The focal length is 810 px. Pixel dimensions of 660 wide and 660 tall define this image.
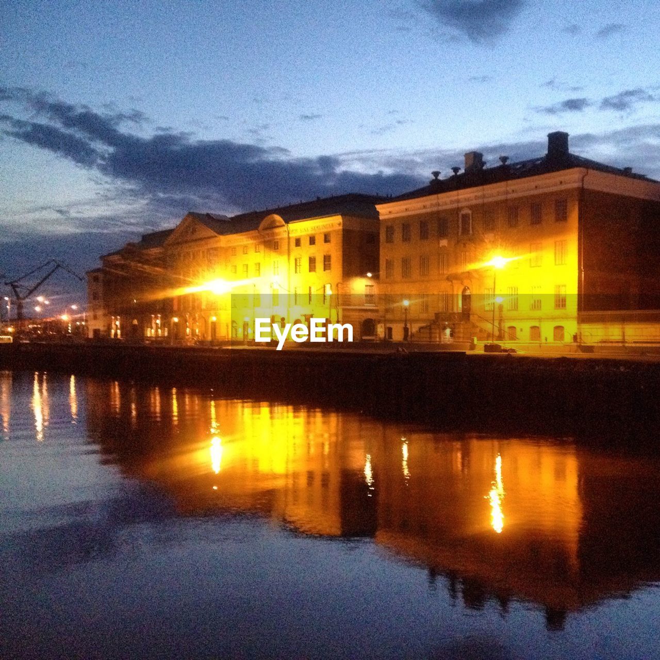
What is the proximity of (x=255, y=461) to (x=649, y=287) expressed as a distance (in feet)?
141

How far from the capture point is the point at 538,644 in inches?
406

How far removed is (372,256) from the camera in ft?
250

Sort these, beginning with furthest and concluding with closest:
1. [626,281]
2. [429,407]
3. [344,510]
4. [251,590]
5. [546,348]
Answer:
[626,281] > [546,348] > [429,407] > [344,510] > [251,590]

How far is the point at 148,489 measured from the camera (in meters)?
19.7

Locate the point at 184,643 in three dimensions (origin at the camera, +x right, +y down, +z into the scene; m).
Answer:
(-1.88, 4.05, 10.45)

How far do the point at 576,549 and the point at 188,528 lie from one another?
286 inches

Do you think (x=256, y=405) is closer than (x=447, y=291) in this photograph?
Yes

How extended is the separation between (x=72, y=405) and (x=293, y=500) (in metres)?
29.1

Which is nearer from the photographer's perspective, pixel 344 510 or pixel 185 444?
pixel 344 510

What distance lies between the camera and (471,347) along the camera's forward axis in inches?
2003

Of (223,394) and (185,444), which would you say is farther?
(223,394)

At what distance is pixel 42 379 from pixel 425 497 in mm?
59603

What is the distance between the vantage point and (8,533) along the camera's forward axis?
1565 cm

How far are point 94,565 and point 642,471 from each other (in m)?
15.0

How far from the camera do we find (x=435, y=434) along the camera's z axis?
97.0 ft

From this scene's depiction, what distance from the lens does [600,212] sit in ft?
181

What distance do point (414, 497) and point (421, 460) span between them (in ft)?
17.2

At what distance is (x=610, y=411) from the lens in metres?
31.5

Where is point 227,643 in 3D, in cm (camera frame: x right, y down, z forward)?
(-133, 404, 1043)

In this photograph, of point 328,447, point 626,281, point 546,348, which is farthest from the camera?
point 626,281

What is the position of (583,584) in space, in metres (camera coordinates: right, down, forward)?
(3.88, 3.90, 12.37)

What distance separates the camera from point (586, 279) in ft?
178
